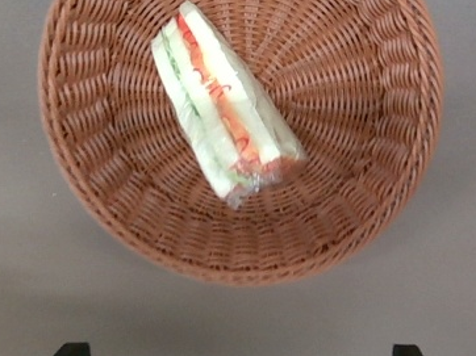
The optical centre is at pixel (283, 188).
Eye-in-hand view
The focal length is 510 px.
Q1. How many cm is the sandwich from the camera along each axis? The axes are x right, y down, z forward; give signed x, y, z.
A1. (-3.9, -5.2, 32.5)

